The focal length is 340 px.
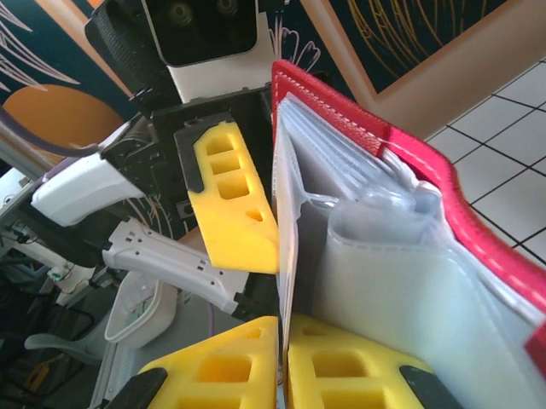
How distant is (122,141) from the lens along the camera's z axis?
27.1 centimetres

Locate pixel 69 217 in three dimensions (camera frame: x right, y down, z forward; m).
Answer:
(-0.236, 0.011, 0.388)

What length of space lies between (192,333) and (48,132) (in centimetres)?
49.1

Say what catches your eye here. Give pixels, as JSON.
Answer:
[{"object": "thin pale card", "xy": [281, 214]}]

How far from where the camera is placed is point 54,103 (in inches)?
23.81

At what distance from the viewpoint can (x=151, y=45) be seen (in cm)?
20.0

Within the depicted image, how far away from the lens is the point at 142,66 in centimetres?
20.6

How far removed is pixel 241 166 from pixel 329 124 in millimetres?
56

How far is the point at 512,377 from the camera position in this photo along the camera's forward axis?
5.0 centimetres

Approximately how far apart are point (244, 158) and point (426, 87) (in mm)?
710

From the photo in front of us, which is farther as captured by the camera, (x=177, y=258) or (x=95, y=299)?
(x=95, y=299)

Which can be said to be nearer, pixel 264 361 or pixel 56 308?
pixel 264 361

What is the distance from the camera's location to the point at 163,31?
0.131 m

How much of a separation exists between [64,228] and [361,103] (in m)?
0.584

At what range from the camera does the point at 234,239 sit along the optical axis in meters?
0.113

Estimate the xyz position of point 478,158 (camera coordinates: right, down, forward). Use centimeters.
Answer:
(35.4, -8.6, 57.5)

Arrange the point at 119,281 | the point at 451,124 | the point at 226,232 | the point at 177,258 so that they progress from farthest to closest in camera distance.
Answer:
the point at 119,281 > the point at 451,124 > the point at 177,258 > the point at 226,232

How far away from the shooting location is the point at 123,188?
32.6 centimetres
